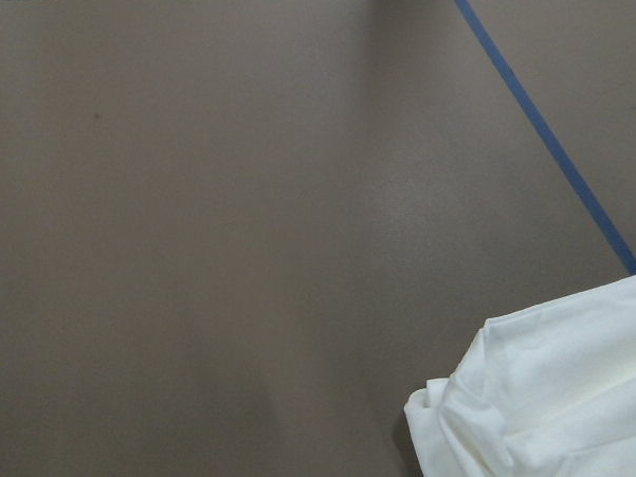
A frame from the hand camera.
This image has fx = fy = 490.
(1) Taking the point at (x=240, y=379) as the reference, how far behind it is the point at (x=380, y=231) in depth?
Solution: 0.040 m
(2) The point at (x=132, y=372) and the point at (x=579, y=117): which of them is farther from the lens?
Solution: the point at (x=579, y=117)
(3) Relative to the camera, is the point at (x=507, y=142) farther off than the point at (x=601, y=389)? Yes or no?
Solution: yes
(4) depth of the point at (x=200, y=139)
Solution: 0.313 m
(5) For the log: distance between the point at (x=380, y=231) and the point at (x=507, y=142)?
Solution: 0.111 m
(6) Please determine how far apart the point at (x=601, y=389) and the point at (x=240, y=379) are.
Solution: 0.189 m
